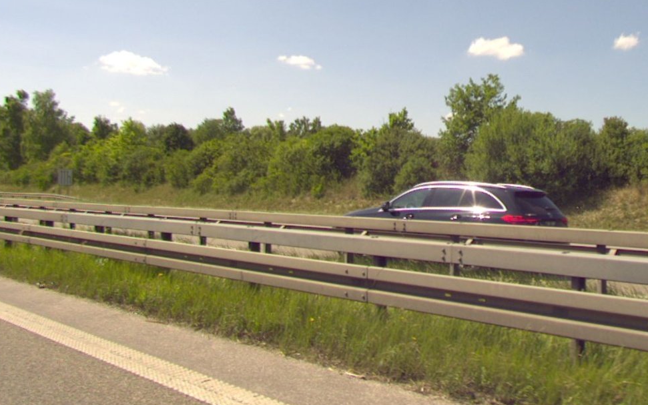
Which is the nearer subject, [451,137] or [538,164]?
[538,164]

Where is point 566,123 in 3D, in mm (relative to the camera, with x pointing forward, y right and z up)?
(35975, 13737, 4311)

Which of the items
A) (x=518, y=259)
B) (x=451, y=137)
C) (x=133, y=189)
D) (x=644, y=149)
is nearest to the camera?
(x=518, y=259)

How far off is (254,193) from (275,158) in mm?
3641

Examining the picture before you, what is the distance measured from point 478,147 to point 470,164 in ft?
3.75

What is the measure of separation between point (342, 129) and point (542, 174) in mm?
21606

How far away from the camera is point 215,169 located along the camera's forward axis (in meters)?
63.5

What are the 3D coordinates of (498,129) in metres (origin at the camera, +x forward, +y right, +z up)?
(36.78, 9.89, 4.06)

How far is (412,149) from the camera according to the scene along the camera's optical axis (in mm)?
45476

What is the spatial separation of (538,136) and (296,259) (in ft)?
85.4

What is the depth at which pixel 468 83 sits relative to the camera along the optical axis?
136 feet

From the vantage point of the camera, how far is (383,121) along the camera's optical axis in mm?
48377

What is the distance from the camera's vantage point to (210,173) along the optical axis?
62234mm

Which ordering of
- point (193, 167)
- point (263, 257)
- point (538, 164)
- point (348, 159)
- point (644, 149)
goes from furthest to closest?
point (193, 167) > point (348, 159) > point (538, 164) > point (644, 149) > point (263, 257)

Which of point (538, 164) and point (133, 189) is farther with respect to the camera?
point (133, 189)

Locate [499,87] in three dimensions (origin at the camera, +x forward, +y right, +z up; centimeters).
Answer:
(4099, 1113, 716)

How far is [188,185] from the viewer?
6347cm

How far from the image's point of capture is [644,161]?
3191 cm

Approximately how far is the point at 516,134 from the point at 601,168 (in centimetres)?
503

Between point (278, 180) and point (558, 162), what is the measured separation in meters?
26.3

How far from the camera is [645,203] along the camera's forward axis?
30401 millimetres

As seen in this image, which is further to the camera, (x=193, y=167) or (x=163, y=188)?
(x=163, y=188)

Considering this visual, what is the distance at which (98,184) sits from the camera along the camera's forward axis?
83.1 meters
